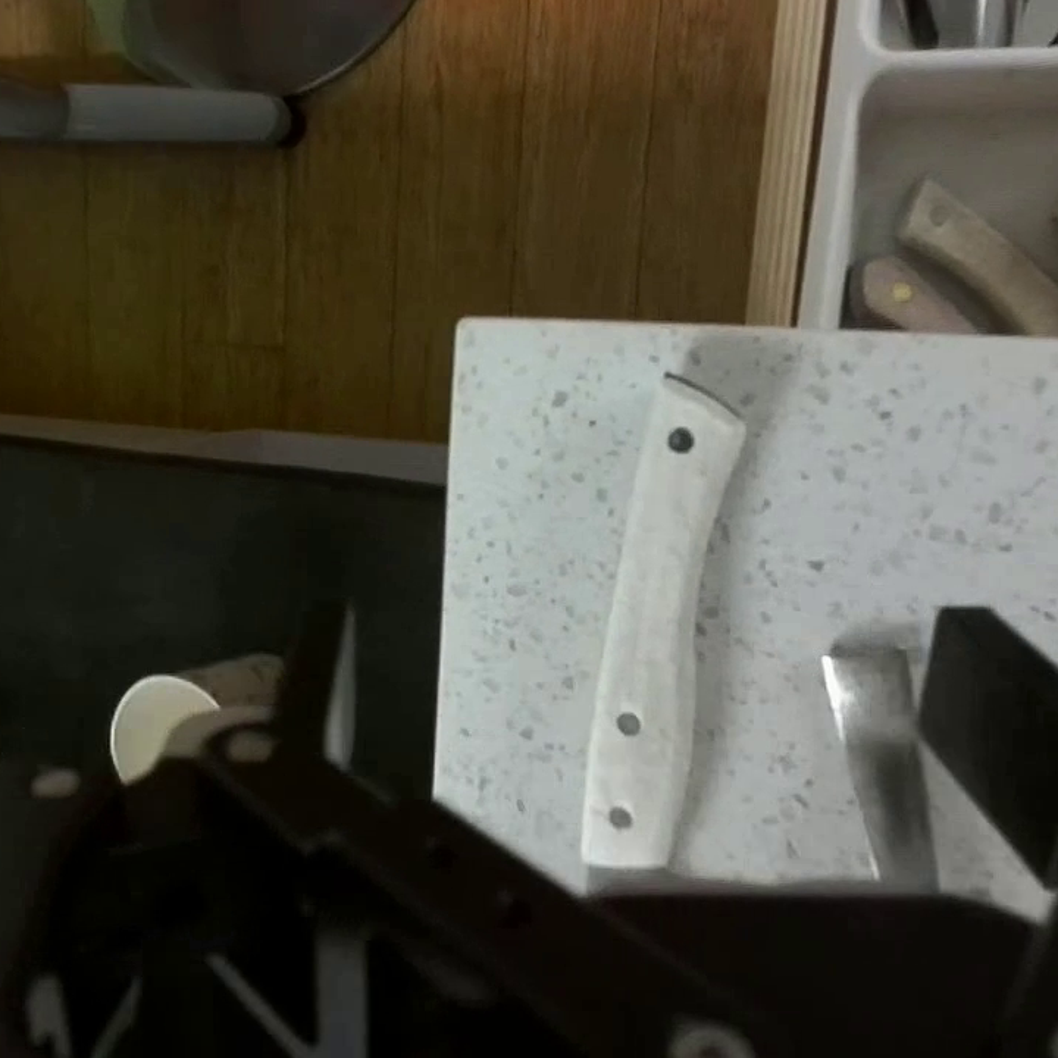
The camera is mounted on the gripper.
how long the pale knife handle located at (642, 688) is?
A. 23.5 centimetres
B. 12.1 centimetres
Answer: B.
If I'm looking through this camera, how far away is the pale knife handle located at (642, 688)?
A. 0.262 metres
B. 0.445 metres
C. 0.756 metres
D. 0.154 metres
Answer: A.
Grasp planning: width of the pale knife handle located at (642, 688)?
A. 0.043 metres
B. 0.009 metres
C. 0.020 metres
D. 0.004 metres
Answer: C.
